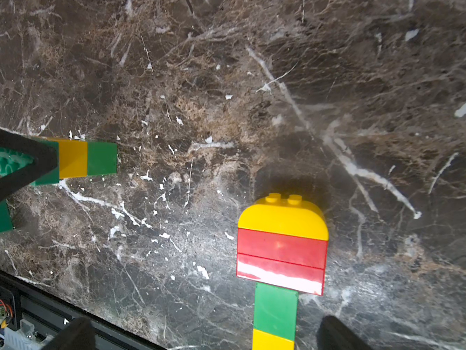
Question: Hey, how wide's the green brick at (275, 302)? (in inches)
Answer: Approximately 1.2 inches.

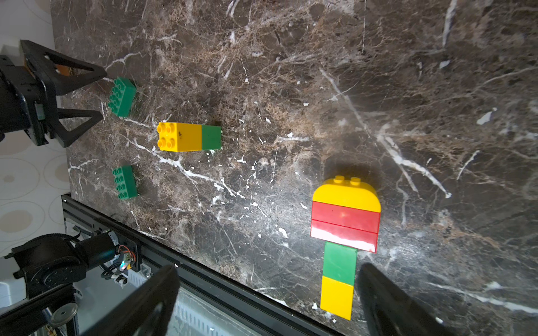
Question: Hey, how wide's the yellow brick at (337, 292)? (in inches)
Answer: Approximately 1.3 inches.

